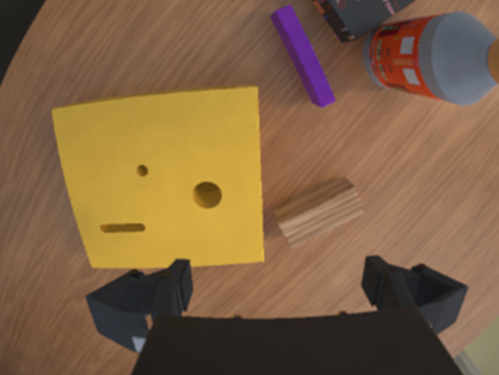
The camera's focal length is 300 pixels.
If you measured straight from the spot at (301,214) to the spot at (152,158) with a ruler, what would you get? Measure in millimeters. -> Around 148 millimetres.
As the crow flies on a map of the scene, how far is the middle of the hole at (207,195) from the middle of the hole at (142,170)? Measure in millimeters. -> Around 60 millimetres.
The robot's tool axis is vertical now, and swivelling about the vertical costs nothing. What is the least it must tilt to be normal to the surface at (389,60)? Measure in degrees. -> Around 90°.
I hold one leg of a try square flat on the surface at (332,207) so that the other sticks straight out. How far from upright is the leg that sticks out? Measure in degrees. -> Around 1°.
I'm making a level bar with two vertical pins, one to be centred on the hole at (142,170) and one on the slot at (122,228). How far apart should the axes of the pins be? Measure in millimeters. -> Around 63 millimetres.
